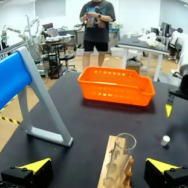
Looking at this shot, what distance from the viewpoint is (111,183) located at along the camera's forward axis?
16.5cm

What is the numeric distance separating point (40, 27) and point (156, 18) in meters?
4.11

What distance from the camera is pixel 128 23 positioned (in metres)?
4.32

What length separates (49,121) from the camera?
0.42 m

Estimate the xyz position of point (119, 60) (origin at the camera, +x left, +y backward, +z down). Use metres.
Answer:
(-0.669, -3.332, -0.923)

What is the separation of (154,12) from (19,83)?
544.0 centimetres

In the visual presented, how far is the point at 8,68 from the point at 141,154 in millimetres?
374

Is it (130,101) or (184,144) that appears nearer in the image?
(184,144)

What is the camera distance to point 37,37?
2.56 metres

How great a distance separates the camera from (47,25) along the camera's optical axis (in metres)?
4.80

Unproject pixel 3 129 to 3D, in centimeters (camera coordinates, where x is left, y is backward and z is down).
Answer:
(121.7, -135.3, 42.1)

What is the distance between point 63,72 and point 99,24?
132.7 cm

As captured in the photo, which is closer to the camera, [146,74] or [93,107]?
[93,107]

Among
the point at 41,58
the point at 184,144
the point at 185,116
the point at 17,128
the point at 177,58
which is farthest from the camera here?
the point at 177,58

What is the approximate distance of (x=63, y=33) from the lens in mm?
4771

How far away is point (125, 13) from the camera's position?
162.67 inches

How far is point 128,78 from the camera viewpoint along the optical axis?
57.3 centimetres

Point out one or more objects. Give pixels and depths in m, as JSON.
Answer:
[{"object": "tube", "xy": [121, 154], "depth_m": 0.116}]
